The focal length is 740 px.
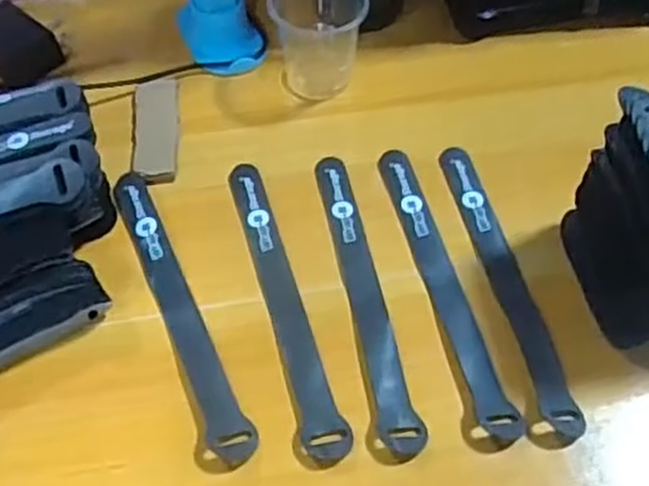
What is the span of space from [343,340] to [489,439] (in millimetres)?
95

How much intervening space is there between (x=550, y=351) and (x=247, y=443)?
17.2 cm

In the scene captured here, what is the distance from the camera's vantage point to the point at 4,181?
442 mm

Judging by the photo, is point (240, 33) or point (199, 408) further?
point (240, 33)

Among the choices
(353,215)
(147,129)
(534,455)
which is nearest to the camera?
(534,455)

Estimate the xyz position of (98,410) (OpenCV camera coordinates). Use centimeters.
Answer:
(-12.0, 8.9, 39.3)

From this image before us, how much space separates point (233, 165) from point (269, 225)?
58 mm

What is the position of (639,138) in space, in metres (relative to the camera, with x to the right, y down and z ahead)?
(0.153, -0.050, 0.362)

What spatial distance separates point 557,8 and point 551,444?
0.371 m

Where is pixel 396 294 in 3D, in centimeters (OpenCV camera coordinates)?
(4.2, 3.0, 43.6)

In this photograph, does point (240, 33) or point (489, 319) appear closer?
point (489, 319)

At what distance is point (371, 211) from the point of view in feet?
1.559

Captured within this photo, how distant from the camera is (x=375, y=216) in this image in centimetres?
47.2

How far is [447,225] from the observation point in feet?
1.535

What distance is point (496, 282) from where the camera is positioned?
1.453ft

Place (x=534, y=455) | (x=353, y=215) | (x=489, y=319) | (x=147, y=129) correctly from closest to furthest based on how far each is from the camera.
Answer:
(x=534, y=455)
(x=489, y=319)
(x=353, y=215)
(x=147, y=129)

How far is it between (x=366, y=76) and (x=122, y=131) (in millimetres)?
189

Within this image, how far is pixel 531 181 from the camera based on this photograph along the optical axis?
1.583ft

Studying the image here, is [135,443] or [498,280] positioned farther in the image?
[498,280]

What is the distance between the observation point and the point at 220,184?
1.606 ft

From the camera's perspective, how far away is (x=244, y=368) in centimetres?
40.7

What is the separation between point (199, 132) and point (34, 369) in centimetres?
20.0

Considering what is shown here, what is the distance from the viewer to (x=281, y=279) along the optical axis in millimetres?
445
